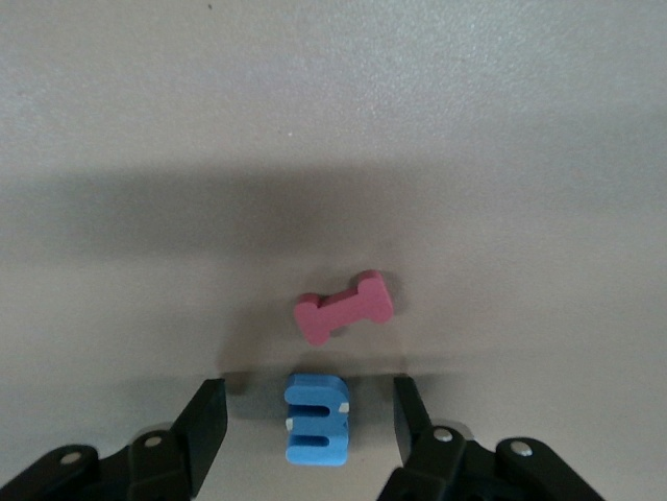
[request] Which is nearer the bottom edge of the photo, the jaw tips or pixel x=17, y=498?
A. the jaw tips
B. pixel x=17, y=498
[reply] B. pixel x=17, y=498
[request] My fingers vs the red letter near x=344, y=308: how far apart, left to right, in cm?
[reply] right by 1.4 cm
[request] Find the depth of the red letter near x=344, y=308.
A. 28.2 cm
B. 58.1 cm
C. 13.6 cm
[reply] C. 13.6 cm
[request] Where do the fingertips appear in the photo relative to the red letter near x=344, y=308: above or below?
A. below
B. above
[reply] A. below
